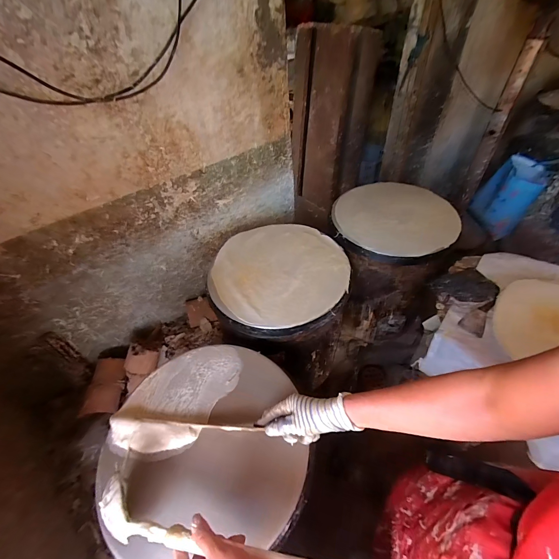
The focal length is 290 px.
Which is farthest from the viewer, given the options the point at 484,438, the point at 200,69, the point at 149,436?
the point at 200,69

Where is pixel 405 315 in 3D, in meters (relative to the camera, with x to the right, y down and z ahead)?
(0.444, 0.128, 1.025)

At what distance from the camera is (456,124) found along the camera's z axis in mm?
1592

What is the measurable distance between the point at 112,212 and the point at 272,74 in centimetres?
56.4

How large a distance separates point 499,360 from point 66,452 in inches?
52.02

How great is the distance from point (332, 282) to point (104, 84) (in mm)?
664

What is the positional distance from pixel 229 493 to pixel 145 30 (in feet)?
2.927

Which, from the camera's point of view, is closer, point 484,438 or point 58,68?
point 484,438

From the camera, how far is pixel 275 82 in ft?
2.658

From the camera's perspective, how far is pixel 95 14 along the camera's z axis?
545 millimetres

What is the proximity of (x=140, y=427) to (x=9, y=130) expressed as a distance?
0.621 m

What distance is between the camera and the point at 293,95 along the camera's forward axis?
6.679 feet

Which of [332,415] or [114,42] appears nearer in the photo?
[332,415]

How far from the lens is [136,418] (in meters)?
0.537

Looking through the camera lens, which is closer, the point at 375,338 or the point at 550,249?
the point at 375,338

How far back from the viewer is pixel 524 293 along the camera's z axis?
88.7 centimetres

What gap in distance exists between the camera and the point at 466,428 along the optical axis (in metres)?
0.360

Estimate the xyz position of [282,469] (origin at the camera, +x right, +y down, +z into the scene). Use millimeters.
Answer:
(5, 315, 482)

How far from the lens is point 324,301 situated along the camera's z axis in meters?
0.705

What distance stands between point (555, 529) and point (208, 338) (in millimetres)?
958

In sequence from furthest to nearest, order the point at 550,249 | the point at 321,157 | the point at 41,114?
the point at 321,157
the point at 550,249
the point at 41,114

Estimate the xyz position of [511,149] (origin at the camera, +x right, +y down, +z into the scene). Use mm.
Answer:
(1252, -700, 1570)

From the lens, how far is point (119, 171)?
71.4cm
